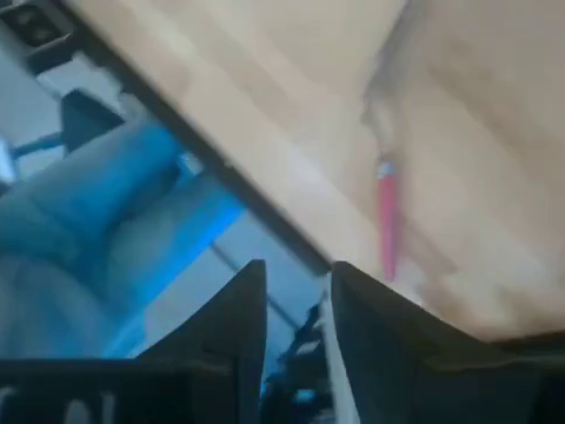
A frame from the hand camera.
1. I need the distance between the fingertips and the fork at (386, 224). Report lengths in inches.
About 6.8 inches
